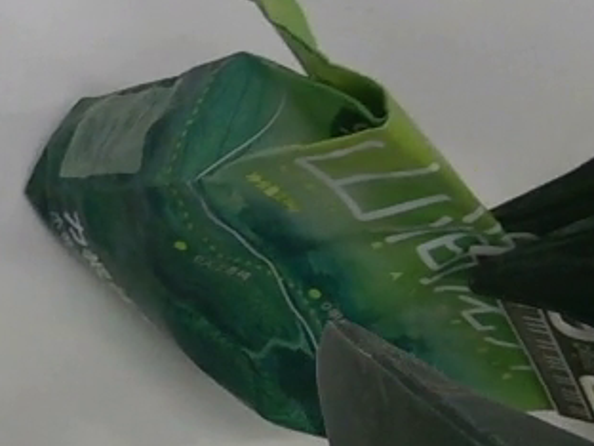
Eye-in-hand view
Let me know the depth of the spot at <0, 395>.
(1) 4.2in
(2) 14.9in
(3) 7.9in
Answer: 2
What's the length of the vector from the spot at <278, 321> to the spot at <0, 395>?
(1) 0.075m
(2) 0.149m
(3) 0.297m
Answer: 2
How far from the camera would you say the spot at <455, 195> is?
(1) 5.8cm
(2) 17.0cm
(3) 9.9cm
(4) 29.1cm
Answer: 4
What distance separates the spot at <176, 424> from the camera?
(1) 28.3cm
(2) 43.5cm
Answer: 2
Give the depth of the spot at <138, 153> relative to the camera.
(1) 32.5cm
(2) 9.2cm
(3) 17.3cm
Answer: 1
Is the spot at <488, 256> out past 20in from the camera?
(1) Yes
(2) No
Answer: 2
